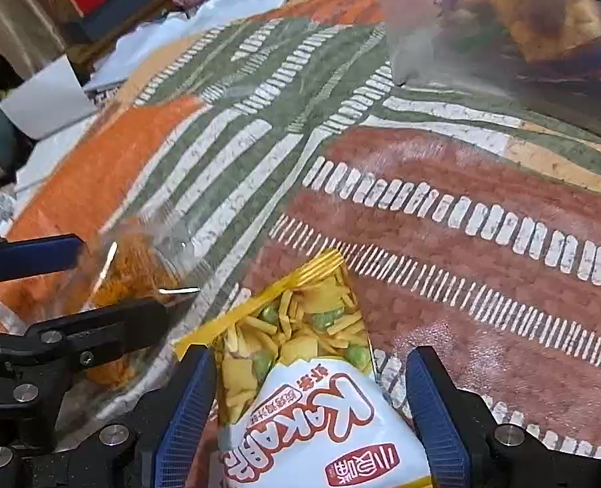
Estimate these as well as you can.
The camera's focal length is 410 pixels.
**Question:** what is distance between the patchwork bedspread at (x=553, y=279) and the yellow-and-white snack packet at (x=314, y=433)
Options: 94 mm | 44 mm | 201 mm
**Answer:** 94 mm

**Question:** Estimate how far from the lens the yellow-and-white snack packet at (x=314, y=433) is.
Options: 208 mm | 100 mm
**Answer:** 100 mm

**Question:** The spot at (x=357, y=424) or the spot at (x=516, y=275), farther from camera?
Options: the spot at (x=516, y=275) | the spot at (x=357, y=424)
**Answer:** the spot at (x=516, y=275)

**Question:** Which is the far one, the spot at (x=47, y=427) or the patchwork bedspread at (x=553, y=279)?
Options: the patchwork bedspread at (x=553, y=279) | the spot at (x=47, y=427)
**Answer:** the patchwork bedspread at (x=553, y=279)

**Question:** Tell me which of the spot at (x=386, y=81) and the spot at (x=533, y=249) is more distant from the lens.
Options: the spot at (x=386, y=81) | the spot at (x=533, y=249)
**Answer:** the spot at (x=386, y=81)

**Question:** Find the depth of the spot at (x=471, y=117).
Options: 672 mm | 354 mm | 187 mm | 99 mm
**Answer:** 187 mm

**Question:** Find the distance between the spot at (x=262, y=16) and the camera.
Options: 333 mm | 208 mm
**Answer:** 333 mm

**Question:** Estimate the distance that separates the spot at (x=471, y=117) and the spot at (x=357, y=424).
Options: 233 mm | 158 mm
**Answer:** 158 mm

